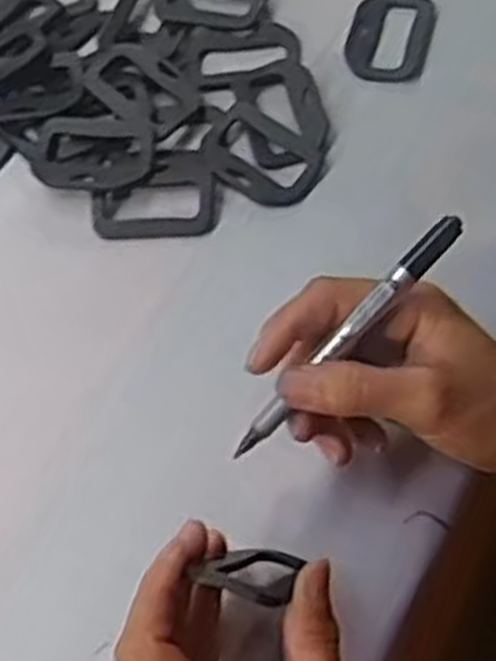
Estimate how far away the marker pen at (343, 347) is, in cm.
36.7
